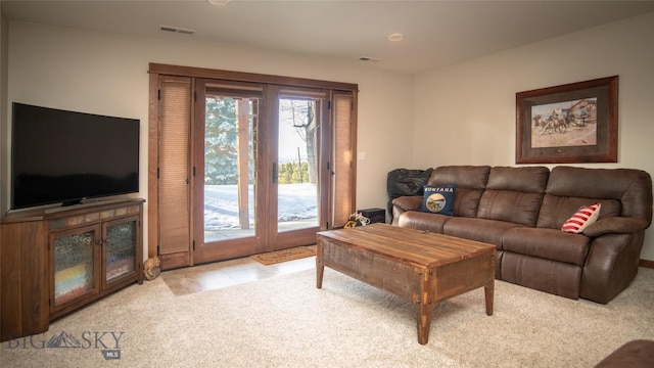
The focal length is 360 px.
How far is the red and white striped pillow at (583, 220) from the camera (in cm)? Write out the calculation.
Opposite edges: (565, 232), (601, 203)
True size ≈ 40.2 cm
Size in the image = sqrt((601 - 565)^2 + (232 - 203)^2) = 46 px
Depth = focal length * true size / size in the image = 360 * 40.2 / 46 = 314.6 cm
